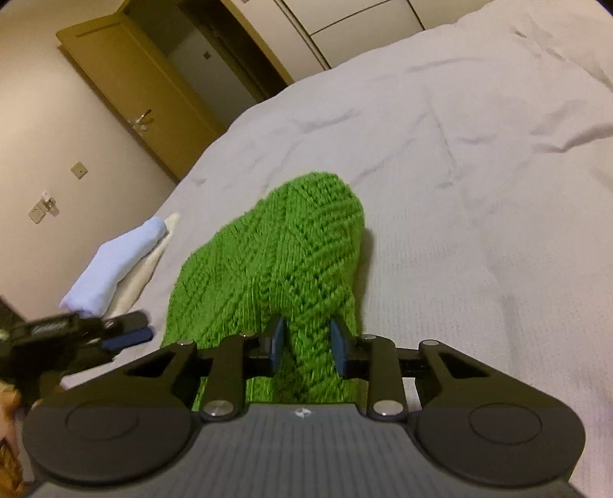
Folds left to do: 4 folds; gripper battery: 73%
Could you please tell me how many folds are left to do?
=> There are 4 folds left to do.
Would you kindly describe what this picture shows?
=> A black gripper is reaching towards a textured green fabric item on a white-covered surface, with a wooden door in the background.
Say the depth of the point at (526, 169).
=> 8 in
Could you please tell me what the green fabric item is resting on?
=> The green fabric item is resting on a white sheet.
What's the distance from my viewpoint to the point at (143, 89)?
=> 64 in
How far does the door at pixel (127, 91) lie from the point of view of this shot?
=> 59 in
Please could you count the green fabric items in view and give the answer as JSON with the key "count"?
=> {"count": 1}
